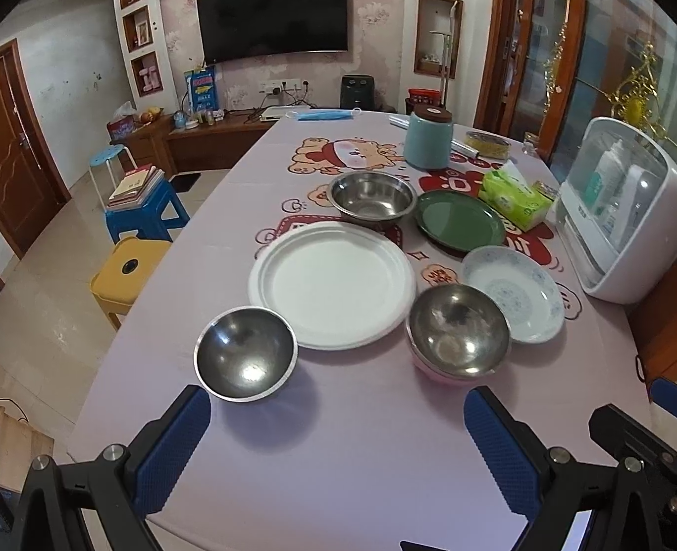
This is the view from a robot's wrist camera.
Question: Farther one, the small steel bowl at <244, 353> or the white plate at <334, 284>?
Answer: The white plate

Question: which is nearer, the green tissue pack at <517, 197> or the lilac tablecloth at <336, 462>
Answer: The lilac tablecloth

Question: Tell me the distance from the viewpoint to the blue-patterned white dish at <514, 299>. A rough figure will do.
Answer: 40 centimeters

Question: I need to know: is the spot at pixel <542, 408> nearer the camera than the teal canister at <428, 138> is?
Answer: Yes

